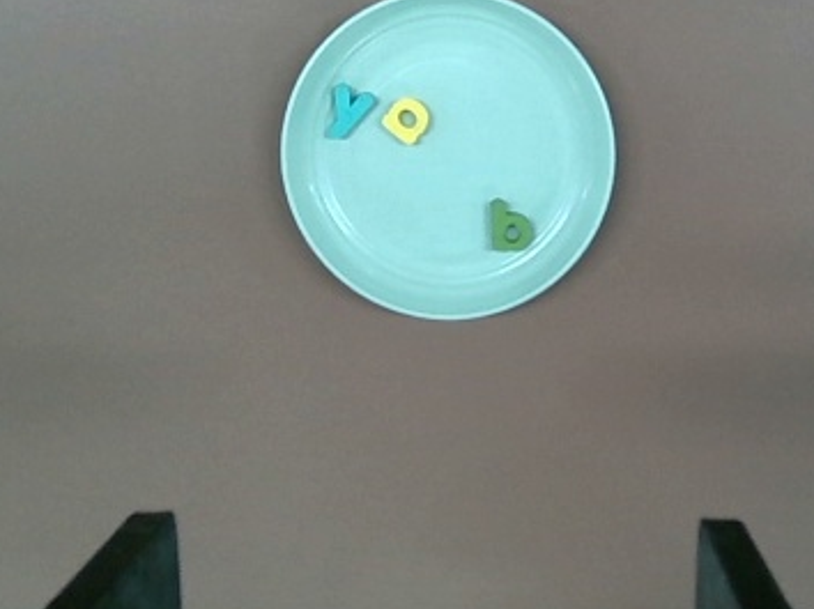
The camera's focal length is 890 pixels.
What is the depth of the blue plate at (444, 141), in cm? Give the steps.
Physical size ≈ 19.9 cm
Opposite edges: (331, 271), (565, 37)
Size in pixels = √((565 - 331)² + (271 - 37)²) = 331 px
Distance from the camera = focal length × physical size / size in pixels = 890 × 19.9 / 331 = 53.5 cm
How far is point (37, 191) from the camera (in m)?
0.556
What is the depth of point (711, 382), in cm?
58.2
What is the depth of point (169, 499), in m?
0.596
